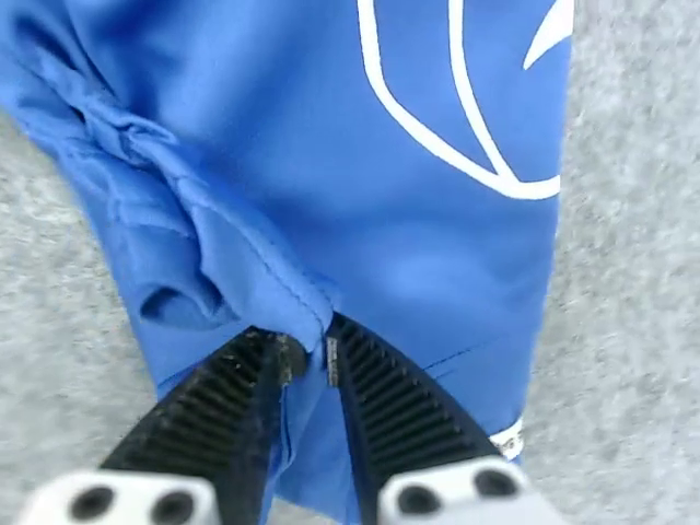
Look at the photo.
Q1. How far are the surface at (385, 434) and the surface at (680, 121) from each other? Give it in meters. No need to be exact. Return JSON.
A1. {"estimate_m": 0.14}

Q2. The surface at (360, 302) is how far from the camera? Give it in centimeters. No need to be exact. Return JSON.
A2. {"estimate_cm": 14}

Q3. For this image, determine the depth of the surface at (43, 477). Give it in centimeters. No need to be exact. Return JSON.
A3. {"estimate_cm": 18}

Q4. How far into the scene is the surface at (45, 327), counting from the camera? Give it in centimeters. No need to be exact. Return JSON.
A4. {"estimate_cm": 15}

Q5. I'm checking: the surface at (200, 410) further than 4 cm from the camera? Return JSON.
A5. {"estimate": true}

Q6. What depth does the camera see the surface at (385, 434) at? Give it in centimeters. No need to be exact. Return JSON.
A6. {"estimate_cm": 9}

